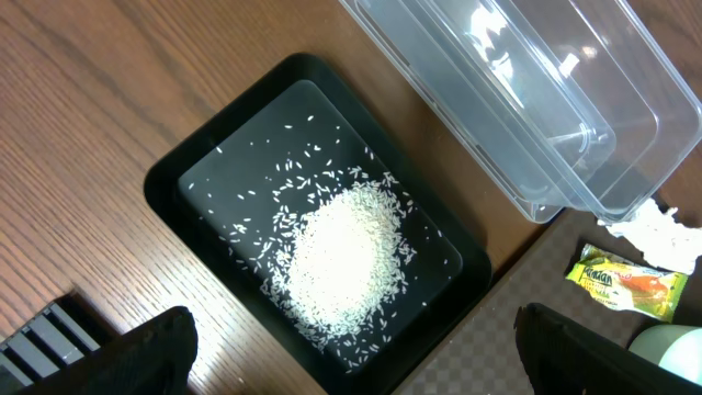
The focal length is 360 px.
Question: Find x, y, z, in millimetres, such that the white tissue is at the fingertip point plus (x, y, z) along the camera axes x right, y down, z forward.
Answer: (345, 13, 288)

